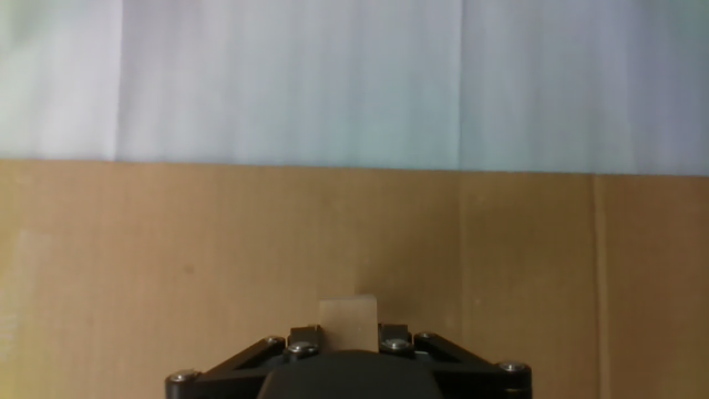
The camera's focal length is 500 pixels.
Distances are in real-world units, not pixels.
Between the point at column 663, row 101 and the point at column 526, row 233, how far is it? 13.1 centimetres
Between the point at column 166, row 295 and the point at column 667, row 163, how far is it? 32.7 centimetres
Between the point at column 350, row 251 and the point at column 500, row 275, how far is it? 9.4 centimetres
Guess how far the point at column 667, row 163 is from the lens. 32.9 centimetres
